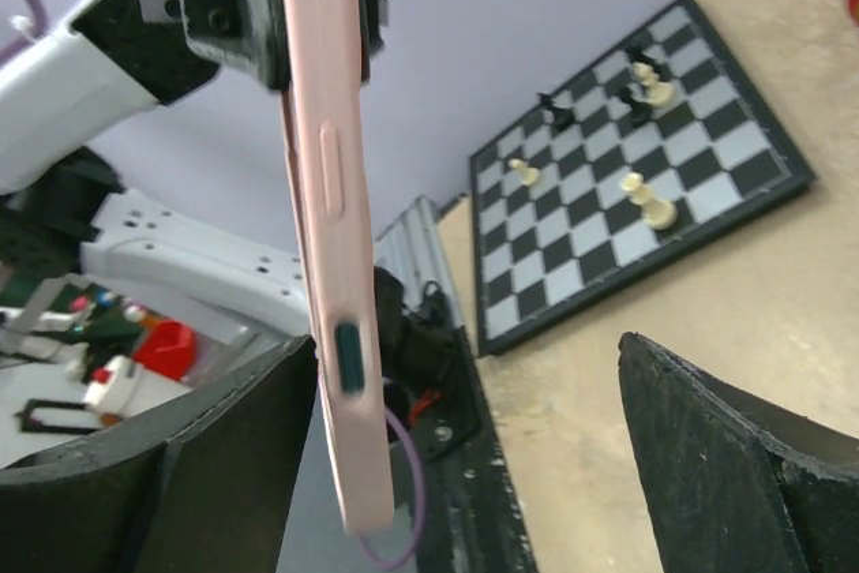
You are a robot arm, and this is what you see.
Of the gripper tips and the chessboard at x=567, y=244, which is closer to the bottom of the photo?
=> The gripper tips are closer to the bottom edge than the chessboard at x=567, y=244.
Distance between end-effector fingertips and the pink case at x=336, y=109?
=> The gap is 7.2 centimeters.
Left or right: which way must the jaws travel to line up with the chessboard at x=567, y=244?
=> The answer is right.
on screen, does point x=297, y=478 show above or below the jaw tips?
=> Point x=297, y=478 appears below the jaw tips in the camera image.
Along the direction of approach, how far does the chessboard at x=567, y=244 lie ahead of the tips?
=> Approx. 31.4 centimeters.
